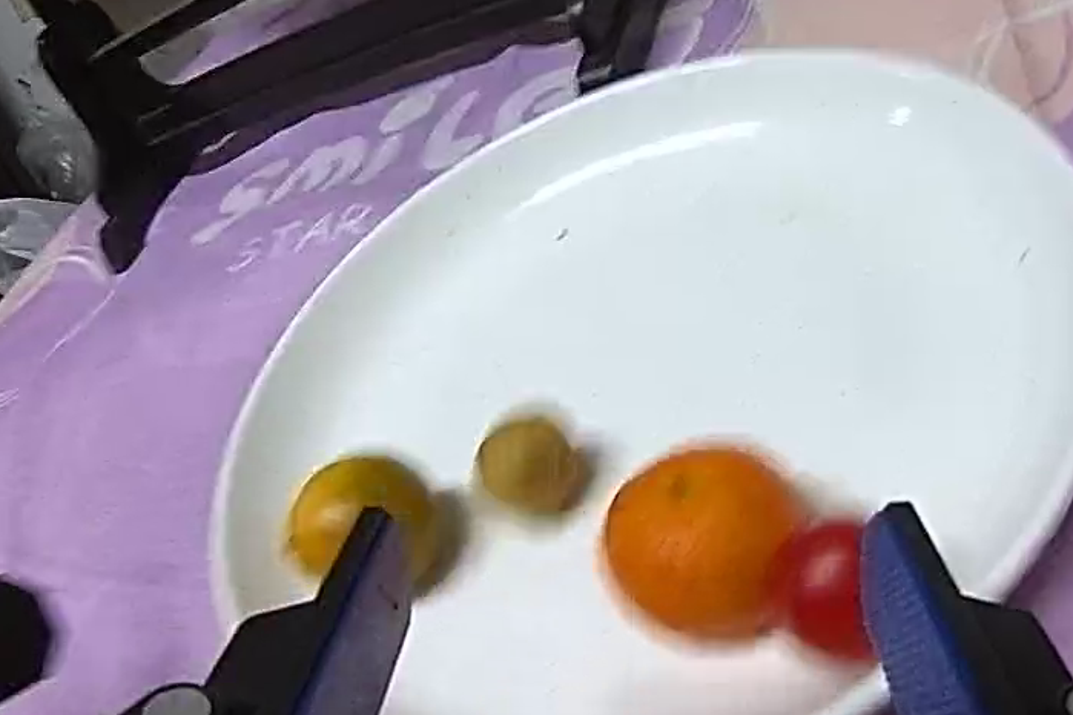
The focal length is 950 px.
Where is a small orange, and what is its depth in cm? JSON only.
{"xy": [696, 527], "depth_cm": 18.1}
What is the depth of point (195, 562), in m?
0.288
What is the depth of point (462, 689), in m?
0.209
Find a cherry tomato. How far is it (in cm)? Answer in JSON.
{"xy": [814, 582], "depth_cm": 16.6}
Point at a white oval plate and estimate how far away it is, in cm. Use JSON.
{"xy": [840, 263], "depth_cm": 27.0}
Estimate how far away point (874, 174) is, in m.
0.280
